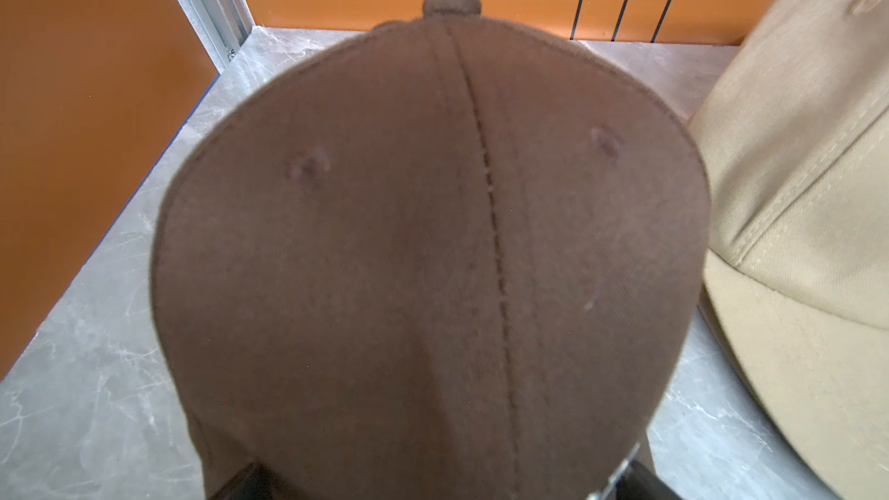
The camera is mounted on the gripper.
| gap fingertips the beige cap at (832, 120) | 17.8 cm |
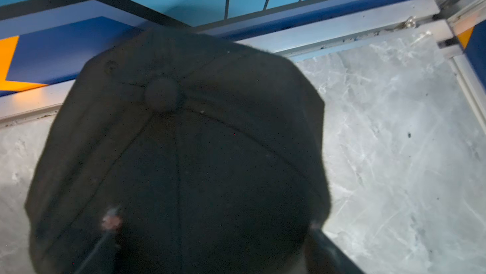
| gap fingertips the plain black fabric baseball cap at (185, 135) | 4.5 cm |
